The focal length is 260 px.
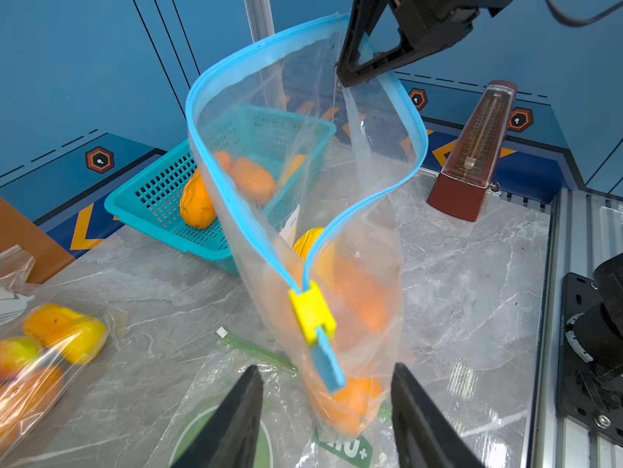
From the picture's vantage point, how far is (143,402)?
34.4 cm

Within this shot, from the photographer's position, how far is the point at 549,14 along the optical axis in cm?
36.7

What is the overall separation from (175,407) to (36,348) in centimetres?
18.4

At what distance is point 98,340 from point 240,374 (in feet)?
0.643

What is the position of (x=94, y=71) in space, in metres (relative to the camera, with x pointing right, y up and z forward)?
(-0.359, 0.254, 0.454)

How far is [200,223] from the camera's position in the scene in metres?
0.486

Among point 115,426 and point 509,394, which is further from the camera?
point 115,426

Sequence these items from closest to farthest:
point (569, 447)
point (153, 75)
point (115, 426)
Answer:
point (569, 447) → point (115, 426) → point (153, 75)

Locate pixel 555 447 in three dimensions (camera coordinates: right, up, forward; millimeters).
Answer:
(262, -214, 267)

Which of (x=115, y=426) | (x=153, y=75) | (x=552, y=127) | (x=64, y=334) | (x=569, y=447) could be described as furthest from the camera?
(x=153, y=75)

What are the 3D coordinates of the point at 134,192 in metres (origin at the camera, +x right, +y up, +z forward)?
(-0.295, 0.065, 0.460)

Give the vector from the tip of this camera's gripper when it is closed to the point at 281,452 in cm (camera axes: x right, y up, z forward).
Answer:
(-3.8, -17.6, 19.9)

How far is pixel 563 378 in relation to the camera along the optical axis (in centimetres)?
29.7

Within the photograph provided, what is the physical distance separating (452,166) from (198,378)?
49.6 centimetres

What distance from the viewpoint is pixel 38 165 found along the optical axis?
44.2 centimetres

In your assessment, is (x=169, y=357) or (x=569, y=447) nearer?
(x=569, y=447)

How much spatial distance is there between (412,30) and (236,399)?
0.161 metres

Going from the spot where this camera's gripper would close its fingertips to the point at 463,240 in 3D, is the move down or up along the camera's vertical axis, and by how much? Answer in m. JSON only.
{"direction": "up", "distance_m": 0.038}

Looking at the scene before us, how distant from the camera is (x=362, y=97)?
0.200 m

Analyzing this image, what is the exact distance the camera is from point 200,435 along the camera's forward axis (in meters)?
0.068

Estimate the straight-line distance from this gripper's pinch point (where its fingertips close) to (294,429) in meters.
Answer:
0.267

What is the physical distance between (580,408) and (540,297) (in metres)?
0.134

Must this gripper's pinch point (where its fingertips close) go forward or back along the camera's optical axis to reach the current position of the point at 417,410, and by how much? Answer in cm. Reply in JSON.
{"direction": "back", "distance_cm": 2.6}

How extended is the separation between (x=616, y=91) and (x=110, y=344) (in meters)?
0.837

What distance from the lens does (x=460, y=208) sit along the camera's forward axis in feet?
1.511

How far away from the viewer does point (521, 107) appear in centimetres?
45.2

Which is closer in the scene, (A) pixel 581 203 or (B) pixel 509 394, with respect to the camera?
(B) pixel 509 394
